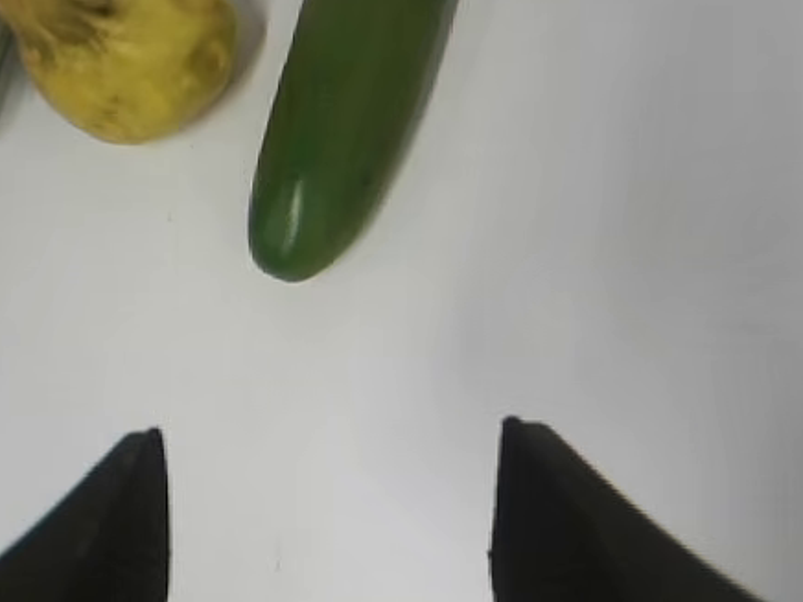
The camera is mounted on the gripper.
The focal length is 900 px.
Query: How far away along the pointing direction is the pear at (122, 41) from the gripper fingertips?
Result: 200 mm
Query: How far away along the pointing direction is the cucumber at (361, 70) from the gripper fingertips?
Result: 196 mm
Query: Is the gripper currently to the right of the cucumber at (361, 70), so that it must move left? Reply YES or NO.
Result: NO
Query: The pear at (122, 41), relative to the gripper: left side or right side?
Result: left
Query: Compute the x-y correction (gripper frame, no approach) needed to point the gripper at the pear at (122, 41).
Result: 62 mm left; 27 mm up
